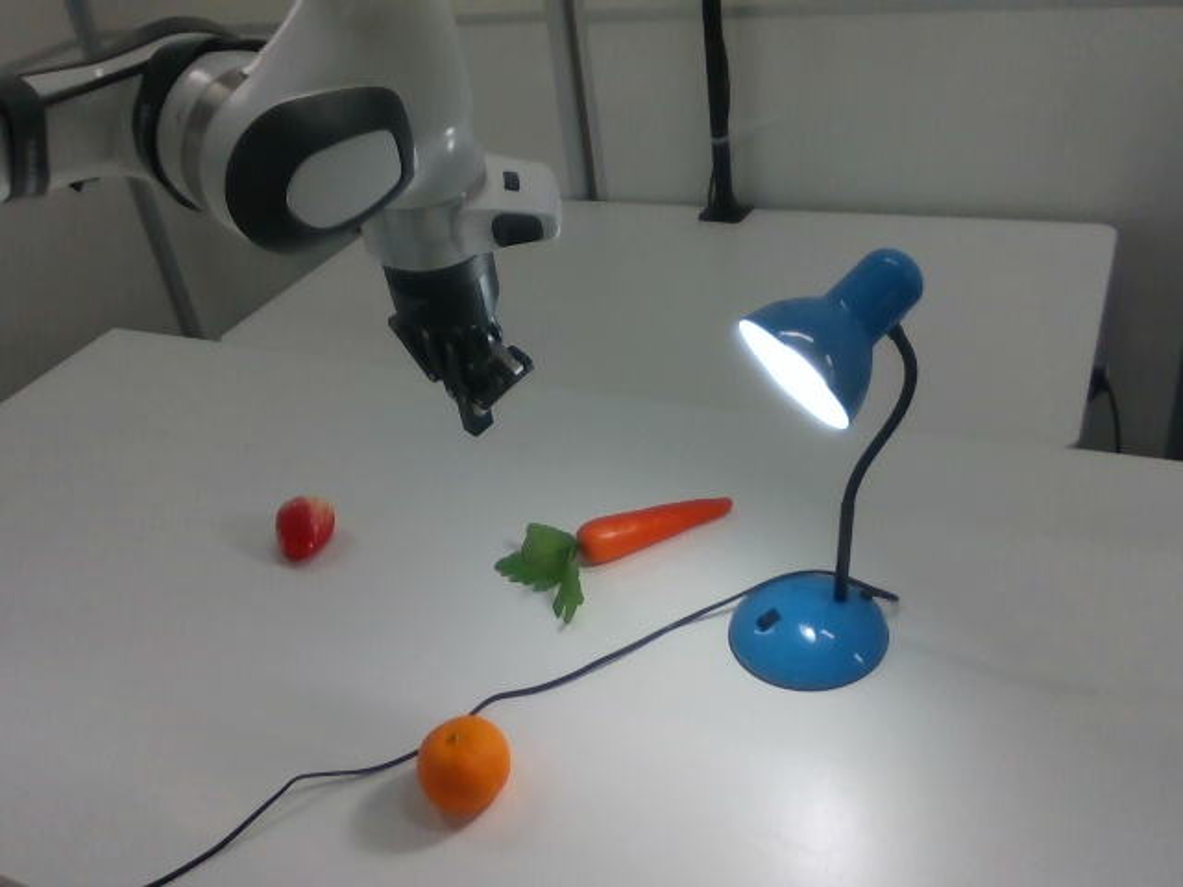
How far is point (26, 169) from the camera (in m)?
0.606
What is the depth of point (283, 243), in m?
0.618
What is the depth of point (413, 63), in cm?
62.0
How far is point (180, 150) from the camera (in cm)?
61.1
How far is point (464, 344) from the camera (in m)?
0.784
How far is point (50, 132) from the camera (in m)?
0.608
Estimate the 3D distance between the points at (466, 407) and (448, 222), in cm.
18.5
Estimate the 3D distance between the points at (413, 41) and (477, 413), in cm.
30.3
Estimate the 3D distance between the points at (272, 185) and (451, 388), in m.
0.274
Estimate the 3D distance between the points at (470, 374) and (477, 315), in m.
0.068
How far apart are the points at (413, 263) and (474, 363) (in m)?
0.105
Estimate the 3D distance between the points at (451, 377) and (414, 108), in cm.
22.9
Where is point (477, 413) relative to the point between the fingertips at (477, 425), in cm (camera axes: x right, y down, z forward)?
0.3, -0.9, -2.8
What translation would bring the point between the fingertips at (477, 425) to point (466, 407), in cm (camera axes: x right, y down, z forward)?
-0.5, -1.3, -3.1
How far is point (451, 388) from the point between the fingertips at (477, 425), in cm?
4.8
